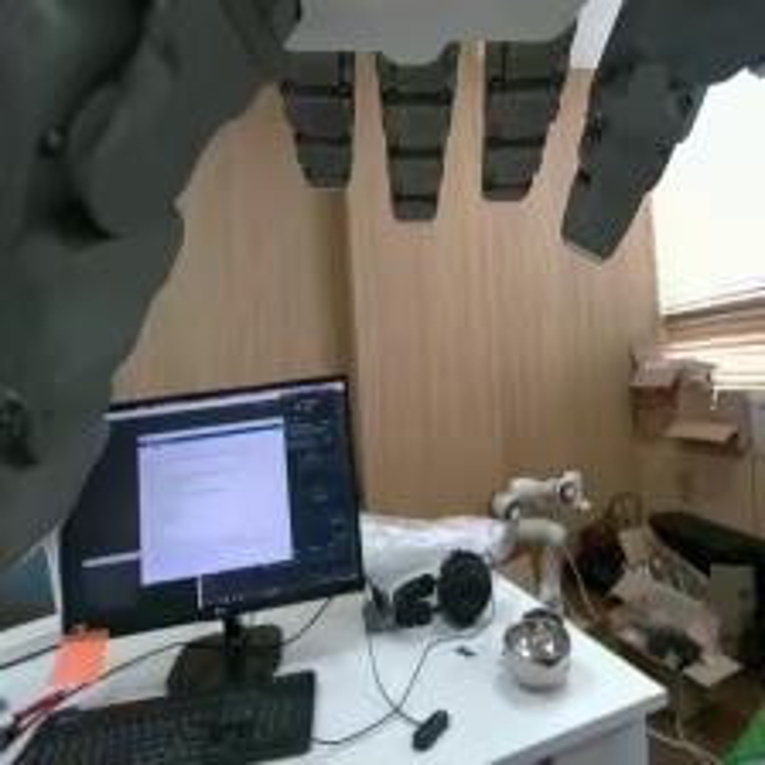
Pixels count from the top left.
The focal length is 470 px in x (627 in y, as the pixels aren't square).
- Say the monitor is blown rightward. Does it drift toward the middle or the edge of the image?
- the middle
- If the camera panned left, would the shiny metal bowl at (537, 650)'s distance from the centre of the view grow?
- yes
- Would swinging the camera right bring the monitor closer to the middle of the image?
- no
